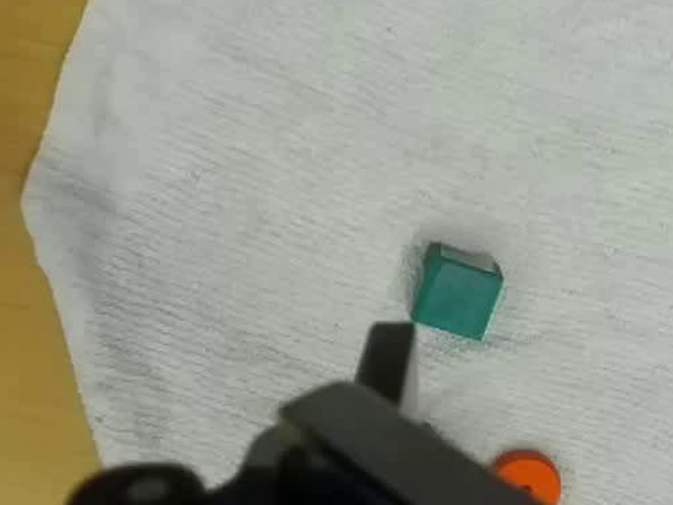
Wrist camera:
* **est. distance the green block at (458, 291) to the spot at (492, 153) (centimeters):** 6.5
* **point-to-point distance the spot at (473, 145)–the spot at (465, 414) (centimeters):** 13.3
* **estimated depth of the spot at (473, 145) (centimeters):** 44.7
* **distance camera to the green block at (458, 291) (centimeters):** 44.0
